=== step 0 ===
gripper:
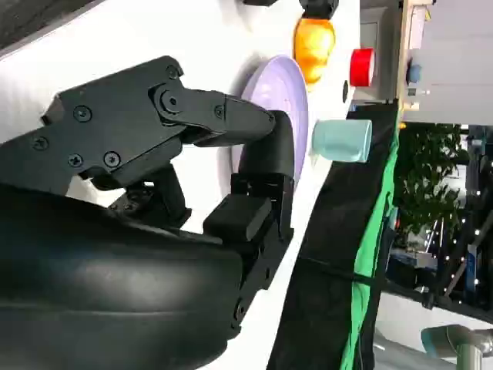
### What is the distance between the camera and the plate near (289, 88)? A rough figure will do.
40 cm

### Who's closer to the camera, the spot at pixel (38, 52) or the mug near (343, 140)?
the spot at pixel (38, 52)

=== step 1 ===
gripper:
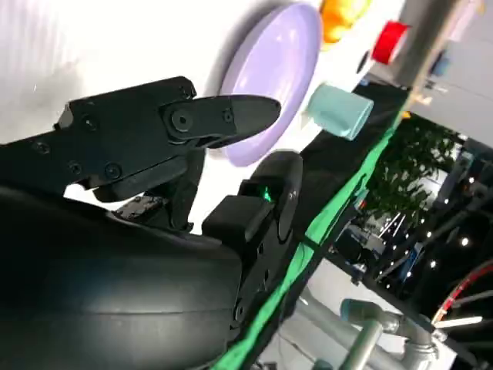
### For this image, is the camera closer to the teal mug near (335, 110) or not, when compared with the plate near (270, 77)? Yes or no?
no

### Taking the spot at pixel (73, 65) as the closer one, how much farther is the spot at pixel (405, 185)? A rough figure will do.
384 cm

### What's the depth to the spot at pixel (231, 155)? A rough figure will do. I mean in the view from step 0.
32 cm

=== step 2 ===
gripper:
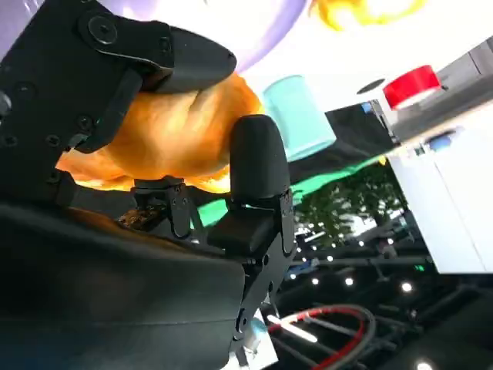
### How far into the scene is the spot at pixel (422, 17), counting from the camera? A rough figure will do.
37 cm

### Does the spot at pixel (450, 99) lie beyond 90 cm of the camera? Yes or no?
yes

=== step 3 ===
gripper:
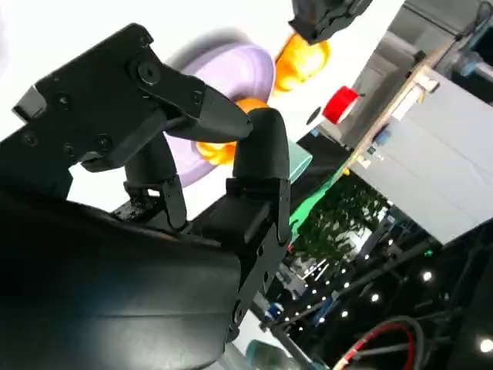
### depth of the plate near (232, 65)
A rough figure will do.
33 cm

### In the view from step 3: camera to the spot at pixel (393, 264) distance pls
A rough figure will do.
463 cm

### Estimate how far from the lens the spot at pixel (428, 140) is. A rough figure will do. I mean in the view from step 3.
215 cm

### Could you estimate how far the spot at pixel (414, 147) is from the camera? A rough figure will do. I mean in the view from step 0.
379 cm

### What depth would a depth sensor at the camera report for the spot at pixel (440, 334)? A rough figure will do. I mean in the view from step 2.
327 cm

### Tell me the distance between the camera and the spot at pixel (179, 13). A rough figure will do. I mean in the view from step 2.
21 cm

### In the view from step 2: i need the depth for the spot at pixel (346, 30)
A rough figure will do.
26 cm

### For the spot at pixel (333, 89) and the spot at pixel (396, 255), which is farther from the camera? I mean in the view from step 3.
the spot at pixel (396, 255)

